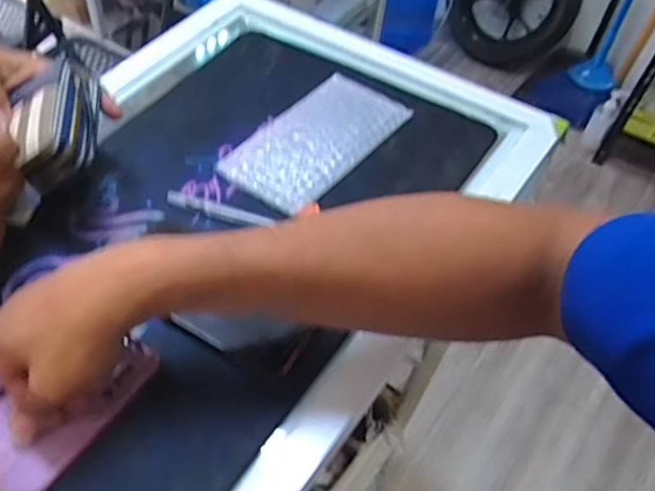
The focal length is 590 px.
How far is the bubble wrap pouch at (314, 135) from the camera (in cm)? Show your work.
Endpoints: (251, 195), (377, 91)
True span ≈ 14.8 cm
Span in pixels = √((377 − 251)² + (195 − 91)²) = 163 px
Depth = focal length × true span ÷ span in pixels = 590 × 14.8 ÷ 163 = 53.6 cm
